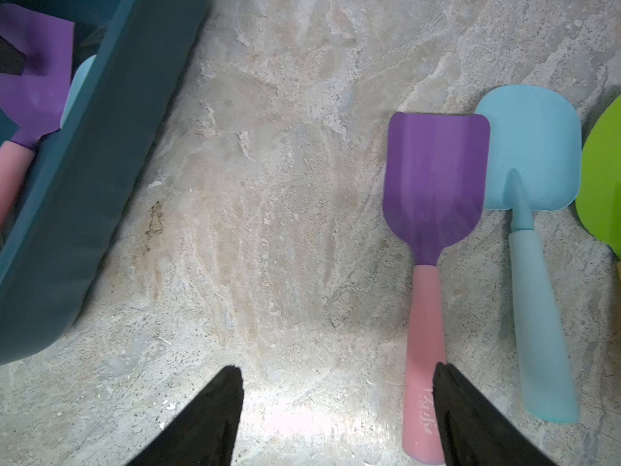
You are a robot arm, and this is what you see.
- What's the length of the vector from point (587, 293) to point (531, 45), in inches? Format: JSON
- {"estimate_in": 7.2}
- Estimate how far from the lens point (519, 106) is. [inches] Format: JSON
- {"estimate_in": 7.0}
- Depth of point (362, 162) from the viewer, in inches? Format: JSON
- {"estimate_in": 7.8}
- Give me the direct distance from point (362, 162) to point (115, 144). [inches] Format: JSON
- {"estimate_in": 6.6}
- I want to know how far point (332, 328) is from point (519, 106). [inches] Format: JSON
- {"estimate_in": 8.0}
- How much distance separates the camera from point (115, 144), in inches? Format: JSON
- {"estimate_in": 7.1}
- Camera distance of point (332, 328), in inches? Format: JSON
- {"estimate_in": 7.2}
